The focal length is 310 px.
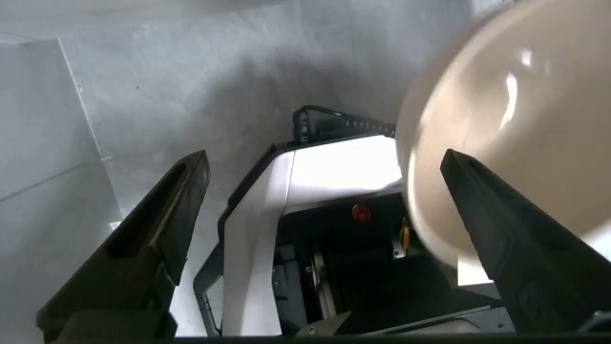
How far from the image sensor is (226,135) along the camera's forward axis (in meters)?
0.678

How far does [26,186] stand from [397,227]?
58.4 centimetres

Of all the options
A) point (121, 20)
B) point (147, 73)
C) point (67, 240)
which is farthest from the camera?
point (147, 73)

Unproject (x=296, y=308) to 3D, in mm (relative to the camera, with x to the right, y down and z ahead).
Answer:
(-12, 232, 545)

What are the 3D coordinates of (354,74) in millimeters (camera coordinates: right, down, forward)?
(110, -219, 667)

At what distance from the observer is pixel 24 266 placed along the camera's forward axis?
442 millimetres

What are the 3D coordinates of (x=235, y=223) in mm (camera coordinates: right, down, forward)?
(-108, 75, 498)

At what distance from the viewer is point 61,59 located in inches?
23.12

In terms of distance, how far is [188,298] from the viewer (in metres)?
0.790

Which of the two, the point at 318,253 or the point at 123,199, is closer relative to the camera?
the point at 318,253

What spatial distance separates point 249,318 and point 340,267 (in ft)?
0.584

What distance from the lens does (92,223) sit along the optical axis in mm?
603

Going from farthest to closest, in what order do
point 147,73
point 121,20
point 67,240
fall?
point 147,73, point 67,240, point 121,20

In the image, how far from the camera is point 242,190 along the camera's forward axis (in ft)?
1.618

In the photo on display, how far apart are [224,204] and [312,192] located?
1.043 ft

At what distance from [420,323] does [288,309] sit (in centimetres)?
27.4

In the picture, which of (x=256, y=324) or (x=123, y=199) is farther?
(x=123, y=199)

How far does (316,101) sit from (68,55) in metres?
0.494

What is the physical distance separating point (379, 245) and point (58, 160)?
0.577 m

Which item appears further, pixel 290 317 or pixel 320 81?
pixel 320 81

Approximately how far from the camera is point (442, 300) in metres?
0.348

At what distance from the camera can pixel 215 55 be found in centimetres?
62.6

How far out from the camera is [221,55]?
62.7 cm
